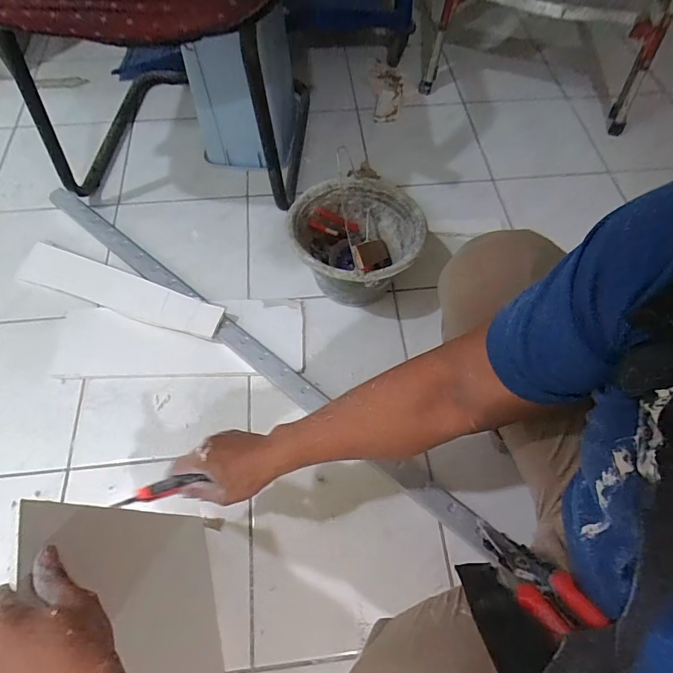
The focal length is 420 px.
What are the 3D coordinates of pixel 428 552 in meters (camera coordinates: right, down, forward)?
(0.139, 0.327, 0.629)

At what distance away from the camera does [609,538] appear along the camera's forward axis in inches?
11.31

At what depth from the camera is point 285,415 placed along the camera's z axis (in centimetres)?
72.9

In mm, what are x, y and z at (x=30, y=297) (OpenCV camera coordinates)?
(-609, -77, 826)

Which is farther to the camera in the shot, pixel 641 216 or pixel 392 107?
pixel 392 107

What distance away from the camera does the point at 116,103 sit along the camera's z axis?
1.093 meters

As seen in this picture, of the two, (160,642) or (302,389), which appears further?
(302,389)

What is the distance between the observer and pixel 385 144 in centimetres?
116.0

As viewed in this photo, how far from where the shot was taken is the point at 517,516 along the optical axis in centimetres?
64.0

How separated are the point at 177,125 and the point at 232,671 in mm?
1146

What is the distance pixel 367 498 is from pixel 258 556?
18.8 centimetres

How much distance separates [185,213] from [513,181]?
779 millimetres

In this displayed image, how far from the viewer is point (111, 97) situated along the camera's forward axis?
1105mm

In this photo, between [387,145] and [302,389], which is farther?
[387,145]

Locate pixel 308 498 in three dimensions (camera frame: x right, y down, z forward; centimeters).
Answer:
(-4.5, 26.2, 67.0)

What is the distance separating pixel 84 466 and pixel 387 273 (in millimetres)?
596

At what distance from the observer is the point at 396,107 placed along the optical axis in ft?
3.677

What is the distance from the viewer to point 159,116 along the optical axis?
3.565 ft

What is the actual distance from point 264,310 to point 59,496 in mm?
458

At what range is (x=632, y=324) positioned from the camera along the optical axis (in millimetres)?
239

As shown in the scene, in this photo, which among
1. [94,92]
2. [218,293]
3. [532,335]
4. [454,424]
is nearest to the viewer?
[532,335]

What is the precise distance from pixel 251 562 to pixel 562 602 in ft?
1.462

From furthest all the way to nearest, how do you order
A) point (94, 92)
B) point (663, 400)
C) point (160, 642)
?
point (94, 92), point (160, 642), point (663, 400)
